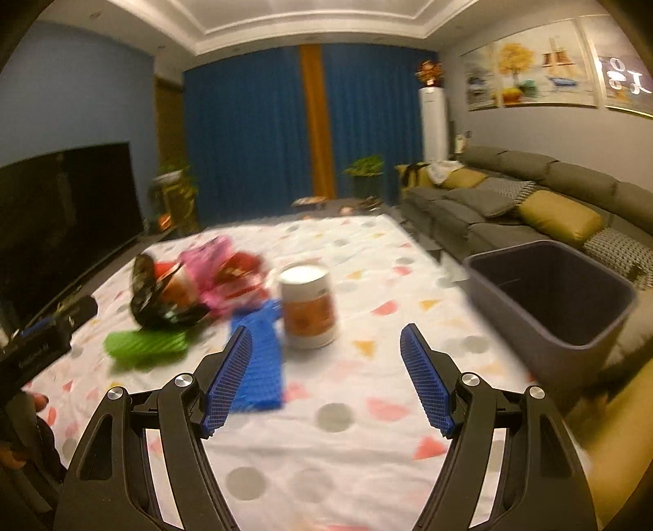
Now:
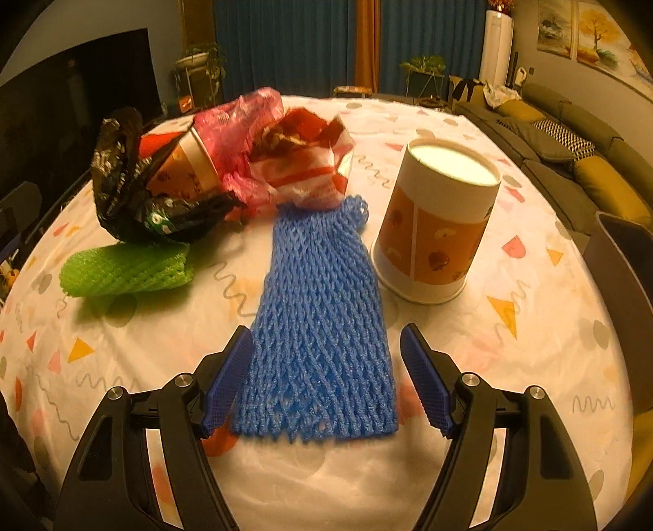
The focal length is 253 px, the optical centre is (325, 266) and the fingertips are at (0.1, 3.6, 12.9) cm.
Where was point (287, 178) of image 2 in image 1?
[235, 293]
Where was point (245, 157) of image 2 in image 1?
[212, 281]
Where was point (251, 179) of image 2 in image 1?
[216, 294]
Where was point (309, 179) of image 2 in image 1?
[247, 292]
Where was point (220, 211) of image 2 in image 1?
[201, 312]
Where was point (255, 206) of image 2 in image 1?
[220, 310]
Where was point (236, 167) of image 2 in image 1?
[208, 287]
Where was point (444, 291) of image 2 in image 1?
[317, 340]
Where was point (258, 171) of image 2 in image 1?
[219, 291]
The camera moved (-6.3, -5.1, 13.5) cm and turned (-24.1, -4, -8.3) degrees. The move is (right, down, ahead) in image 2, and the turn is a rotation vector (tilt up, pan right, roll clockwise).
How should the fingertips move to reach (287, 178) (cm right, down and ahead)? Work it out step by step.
In image 1: (235, 293)
Lens distortion: too large to triangulate
Depth by eye ≈ 17.3 cm
Right of the camera ≈ -2.8 cm
Down from the camera ≈ -6.4 cm
Offset = (right, down, depth) − fingertips = (-2.8, -6.4, 17.3) − (0.1, 3.6, 12.9) = (-2.9, -10.0, 4.4) cm
Between the fingers? no
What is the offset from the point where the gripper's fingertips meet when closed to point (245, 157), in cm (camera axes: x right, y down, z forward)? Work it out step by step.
In image 1: (212, 281)
Lens distortion: too large to triangulate
Depth by eye ≈ 20.4 cm
Right of the camera ≈ -7.2 cm
Down from the camera ≈ -9.9 cm
Offset = (right, down, depth) − fingertips = (-7.2, -9.9, 20.4) − (0.1, 3.6, 12.9) = (-7.3, -13.5, 7.5) cm
Between the fingers? no
